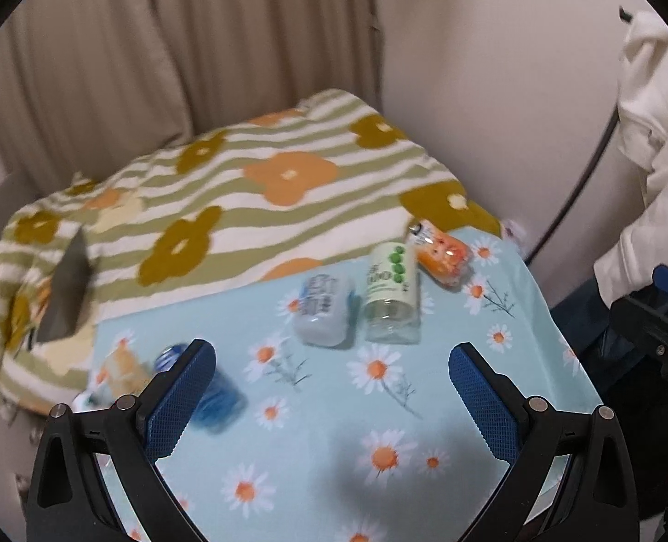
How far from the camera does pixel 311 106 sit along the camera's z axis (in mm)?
1196

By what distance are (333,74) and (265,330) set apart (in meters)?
1.453

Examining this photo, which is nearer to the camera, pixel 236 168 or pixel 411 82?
pixel 236 168

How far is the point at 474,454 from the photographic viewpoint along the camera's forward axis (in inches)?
9.11

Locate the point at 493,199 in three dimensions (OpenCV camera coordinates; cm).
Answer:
(52.5, -23.2, 80.3)

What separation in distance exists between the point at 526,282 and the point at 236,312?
1.318ft

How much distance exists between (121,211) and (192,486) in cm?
99.0

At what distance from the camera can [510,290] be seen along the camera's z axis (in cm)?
34.8

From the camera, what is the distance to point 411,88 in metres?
0.995

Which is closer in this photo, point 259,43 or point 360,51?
point 259,43

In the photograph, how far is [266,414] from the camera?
283 millimetres

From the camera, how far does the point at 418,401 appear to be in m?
0.280

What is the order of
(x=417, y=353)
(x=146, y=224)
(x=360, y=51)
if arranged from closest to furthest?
(x=417, y=353) < (x=146, y=224) < (x=360, y=51)

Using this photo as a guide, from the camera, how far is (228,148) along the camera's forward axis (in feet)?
3.052

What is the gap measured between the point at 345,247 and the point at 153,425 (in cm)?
50.8

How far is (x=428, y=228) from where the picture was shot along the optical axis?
0.355m

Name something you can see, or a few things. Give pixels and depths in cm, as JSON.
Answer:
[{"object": "orange cup", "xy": [446, 254], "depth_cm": 33.2}, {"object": "light blue daisy cloth", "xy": [316, 441], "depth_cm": 26.2}, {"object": "striped flower blanket", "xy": [243, 188], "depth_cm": 78.2}, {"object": "blue cup", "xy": [216, 395], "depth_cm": 25.2}, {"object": "white cup", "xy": [324, 310], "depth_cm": 29.3}]

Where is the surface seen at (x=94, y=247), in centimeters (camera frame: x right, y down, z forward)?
(-85.0, -7.7, 74.0)
